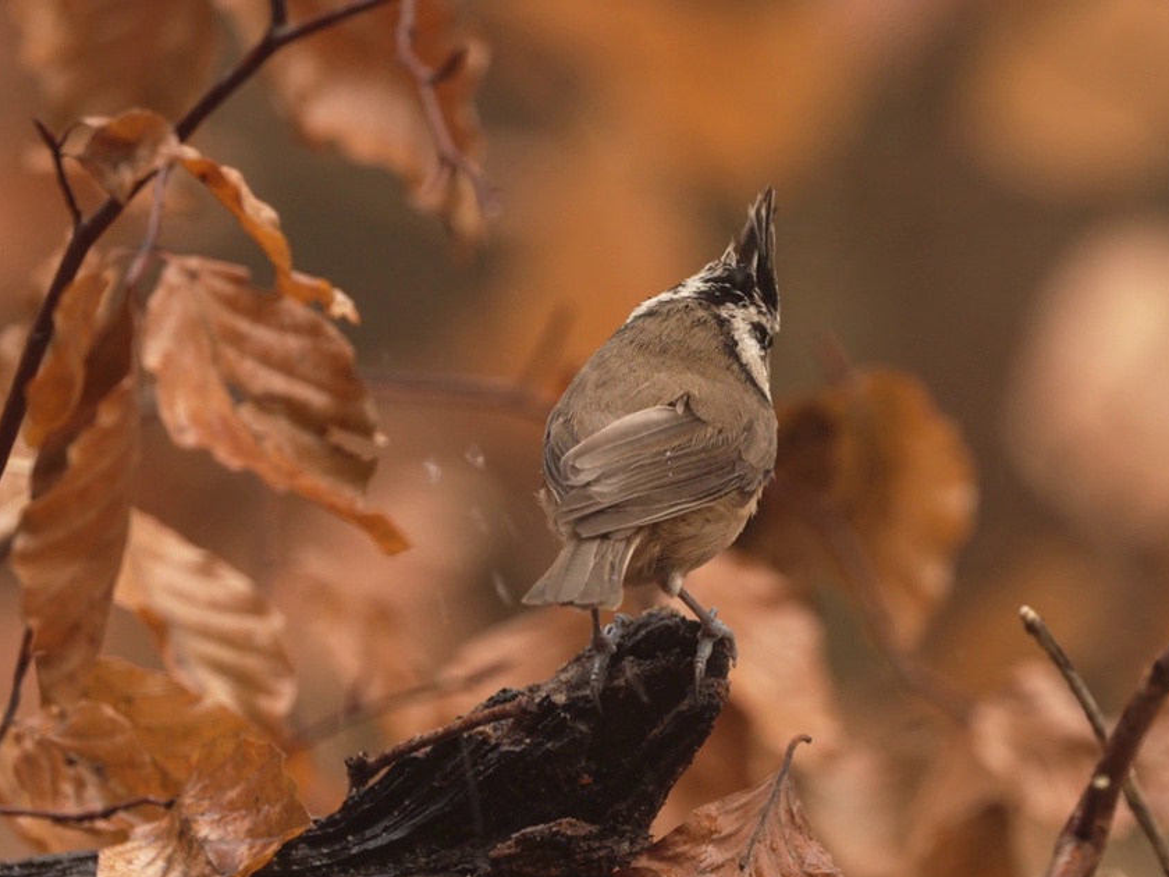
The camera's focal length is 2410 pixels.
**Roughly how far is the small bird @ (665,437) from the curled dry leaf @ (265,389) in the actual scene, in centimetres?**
Roughly 9.3 centimetres.

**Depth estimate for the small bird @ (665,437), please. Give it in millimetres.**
Looks like 555 millimetres.

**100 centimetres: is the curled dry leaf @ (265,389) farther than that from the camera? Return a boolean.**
false

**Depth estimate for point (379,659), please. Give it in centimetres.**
Its depth is about 66.0 centimetres.

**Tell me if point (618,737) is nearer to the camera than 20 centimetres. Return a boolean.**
false

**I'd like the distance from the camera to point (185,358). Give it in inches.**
20.3 inches from the camera.

